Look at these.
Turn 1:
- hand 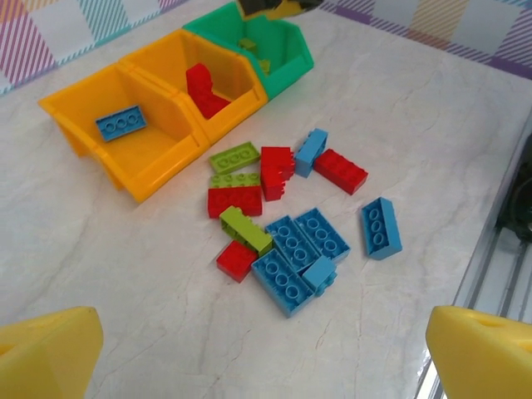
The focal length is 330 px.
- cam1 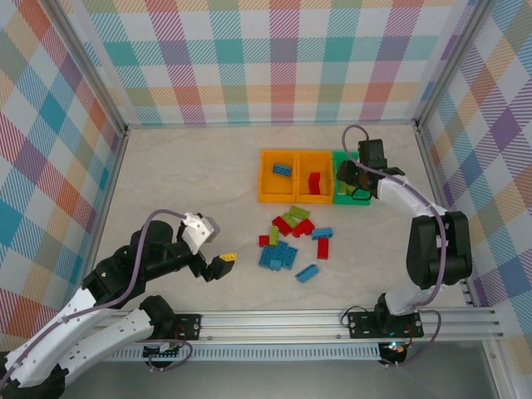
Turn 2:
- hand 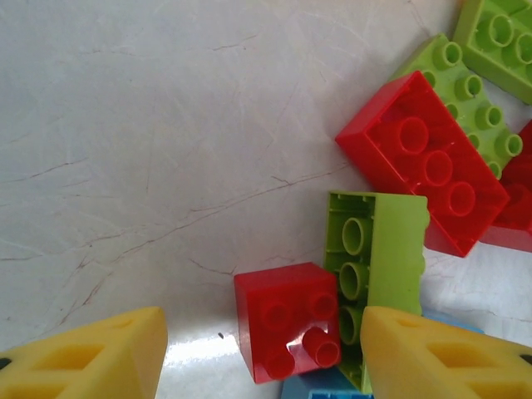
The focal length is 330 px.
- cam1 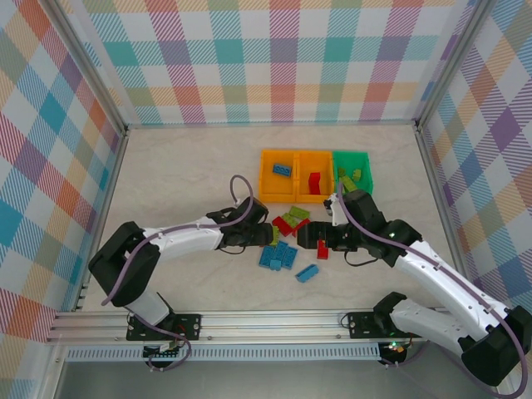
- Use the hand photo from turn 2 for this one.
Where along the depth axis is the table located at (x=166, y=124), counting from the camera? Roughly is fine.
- 110 mm
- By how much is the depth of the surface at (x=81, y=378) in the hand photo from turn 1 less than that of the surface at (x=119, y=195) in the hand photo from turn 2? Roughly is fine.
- 23 mm
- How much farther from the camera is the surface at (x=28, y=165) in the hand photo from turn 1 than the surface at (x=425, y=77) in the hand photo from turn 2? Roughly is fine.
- 318 mm
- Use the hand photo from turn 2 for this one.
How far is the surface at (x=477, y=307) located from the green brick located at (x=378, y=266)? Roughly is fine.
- 91 mm
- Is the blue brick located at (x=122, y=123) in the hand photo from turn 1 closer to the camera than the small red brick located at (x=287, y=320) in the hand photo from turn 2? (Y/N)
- N
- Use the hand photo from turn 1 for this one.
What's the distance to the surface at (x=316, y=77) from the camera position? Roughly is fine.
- 565 mm
